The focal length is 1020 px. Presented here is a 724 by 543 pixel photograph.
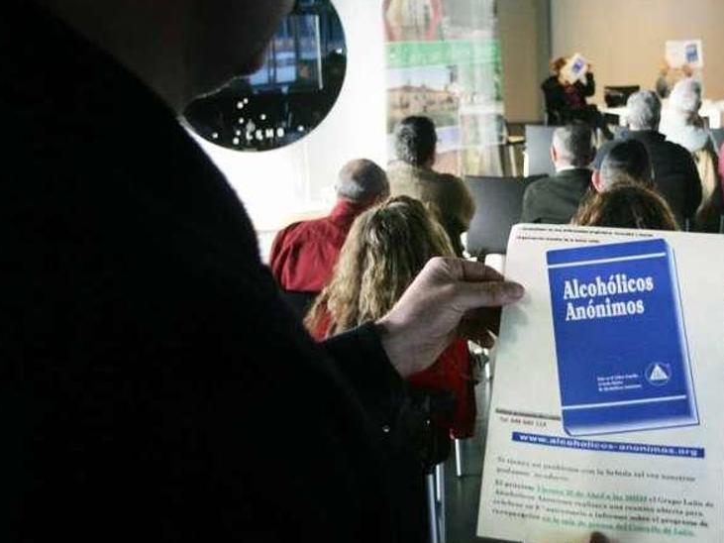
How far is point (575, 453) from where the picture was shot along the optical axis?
1168 mm

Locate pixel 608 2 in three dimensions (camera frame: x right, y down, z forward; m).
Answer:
(3.59, -3.93, 14.59)

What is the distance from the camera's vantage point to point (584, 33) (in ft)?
48.7

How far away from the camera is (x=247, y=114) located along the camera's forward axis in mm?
4968

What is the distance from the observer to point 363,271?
2.80 m

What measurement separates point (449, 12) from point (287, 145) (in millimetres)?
1715

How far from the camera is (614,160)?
3975 mm

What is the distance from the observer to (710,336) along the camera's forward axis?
1122mm

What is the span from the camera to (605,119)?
1013cm

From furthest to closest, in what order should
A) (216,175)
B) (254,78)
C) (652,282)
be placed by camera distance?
1. (254,78)
2. (652,282)
3. (216,175)

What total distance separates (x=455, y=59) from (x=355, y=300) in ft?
12.8

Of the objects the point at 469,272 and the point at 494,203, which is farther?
the point at 494,203

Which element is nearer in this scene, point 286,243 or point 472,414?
point 472,414

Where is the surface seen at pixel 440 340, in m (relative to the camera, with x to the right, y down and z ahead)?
(0.09, 0.08, 1.13)

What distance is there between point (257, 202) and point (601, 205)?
2.57 meters

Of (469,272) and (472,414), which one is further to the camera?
(472,414)

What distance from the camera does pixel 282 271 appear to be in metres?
3.61

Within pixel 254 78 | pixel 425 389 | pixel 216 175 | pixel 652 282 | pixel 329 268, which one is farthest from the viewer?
pixel 254 78

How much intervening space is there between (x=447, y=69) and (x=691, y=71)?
7.04 metres

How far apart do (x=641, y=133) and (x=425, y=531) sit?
4862 millimetres

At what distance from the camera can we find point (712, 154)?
19.2 ft

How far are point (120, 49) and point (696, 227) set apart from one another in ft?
15.4

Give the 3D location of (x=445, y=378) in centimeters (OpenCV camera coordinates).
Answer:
(23, 29, 279)
